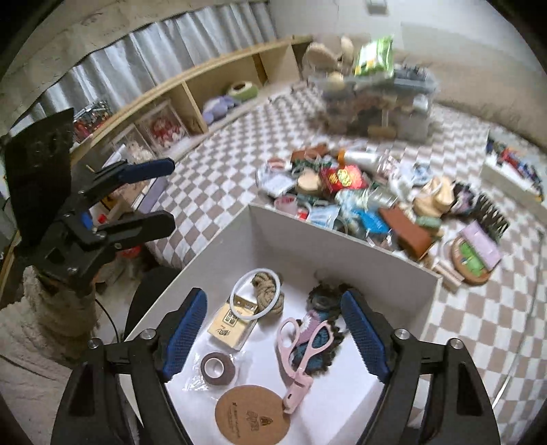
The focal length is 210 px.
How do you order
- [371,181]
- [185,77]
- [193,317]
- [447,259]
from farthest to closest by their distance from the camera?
[185,77], [371,181], [447,259], [193,317]

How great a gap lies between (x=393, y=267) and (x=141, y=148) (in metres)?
0.875

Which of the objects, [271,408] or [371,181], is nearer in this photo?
[271,408]

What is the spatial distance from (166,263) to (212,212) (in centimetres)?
16.5

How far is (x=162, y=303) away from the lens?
23.3 cm

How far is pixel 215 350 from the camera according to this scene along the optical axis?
0.280 metres

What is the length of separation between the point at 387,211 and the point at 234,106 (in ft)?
2.978

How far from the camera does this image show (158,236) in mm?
117

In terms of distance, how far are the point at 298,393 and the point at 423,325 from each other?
0.490 ft

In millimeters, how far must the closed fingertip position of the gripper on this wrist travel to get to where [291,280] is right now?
200

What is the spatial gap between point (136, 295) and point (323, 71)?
0.748m

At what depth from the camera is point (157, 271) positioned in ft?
1.324

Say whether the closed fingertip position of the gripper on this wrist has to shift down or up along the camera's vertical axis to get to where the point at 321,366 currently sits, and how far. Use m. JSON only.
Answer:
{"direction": "down", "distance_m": 0.122}

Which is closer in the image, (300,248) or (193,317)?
(193,317)

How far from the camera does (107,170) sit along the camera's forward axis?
0.157 metres

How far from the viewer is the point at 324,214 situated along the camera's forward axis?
1.159 feet

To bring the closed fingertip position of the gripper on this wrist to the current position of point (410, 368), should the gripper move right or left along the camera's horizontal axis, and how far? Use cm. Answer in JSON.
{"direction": "right", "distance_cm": 4.5}

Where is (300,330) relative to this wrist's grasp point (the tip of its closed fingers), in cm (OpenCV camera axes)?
(3.0, 8.2, 11.8)

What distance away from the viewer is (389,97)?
41.6 cm

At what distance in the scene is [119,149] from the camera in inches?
17.22

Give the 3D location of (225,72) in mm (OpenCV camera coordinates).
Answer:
(-272, -894, 875)

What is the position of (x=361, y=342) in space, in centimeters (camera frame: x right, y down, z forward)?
(3.9, 4.8, 8.1)

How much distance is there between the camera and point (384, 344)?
6.5cm

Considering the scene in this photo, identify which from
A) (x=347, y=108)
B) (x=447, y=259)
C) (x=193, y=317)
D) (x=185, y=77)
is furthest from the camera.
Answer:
(x=185, y=77)

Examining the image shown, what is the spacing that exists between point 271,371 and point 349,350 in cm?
10.7

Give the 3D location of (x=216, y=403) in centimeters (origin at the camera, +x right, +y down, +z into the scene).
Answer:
(-7.6, 21.7, 20.3)

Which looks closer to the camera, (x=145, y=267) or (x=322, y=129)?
(x=322, y=129)
